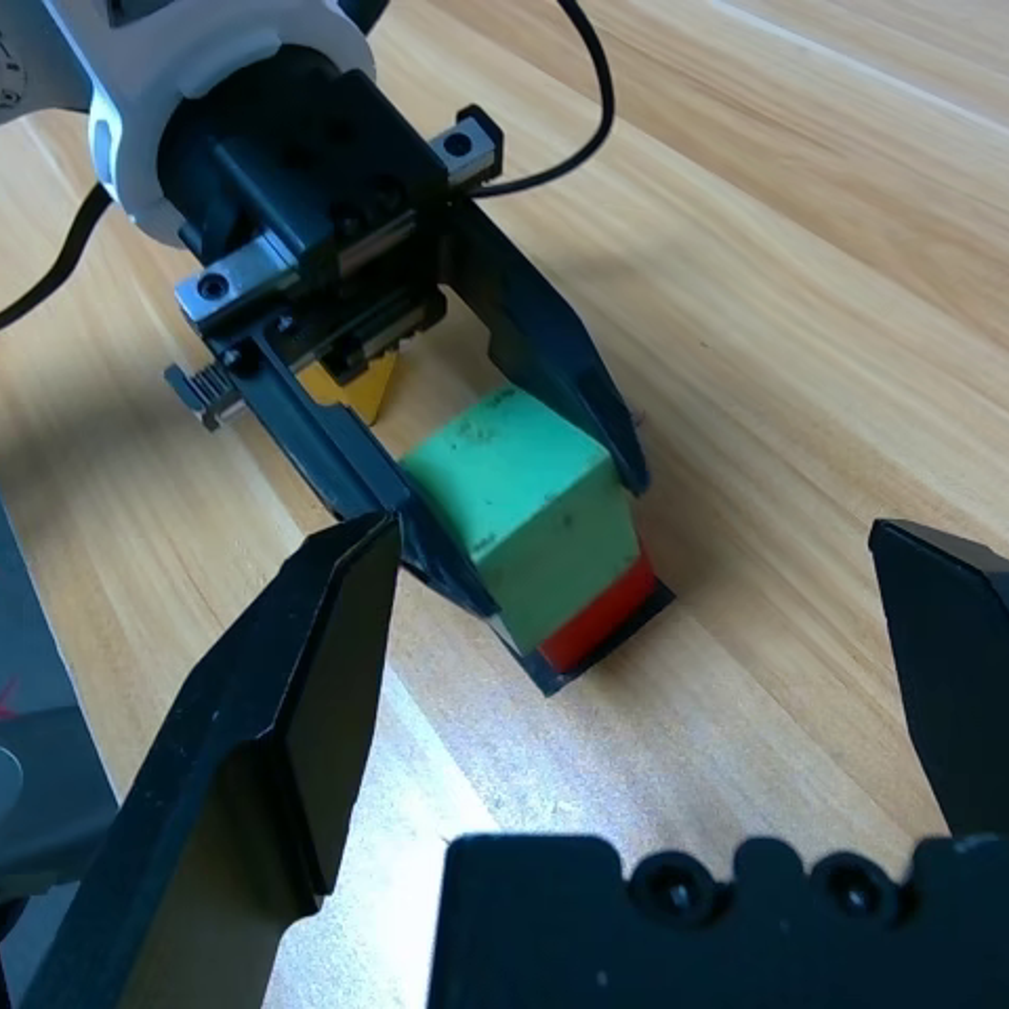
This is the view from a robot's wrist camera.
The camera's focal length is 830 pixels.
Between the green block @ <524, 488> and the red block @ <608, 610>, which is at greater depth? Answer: red block
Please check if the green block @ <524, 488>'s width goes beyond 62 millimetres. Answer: No.
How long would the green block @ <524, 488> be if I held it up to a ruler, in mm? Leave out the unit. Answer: 57
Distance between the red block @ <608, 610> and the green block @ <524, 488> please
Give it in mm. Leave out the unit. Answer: 65
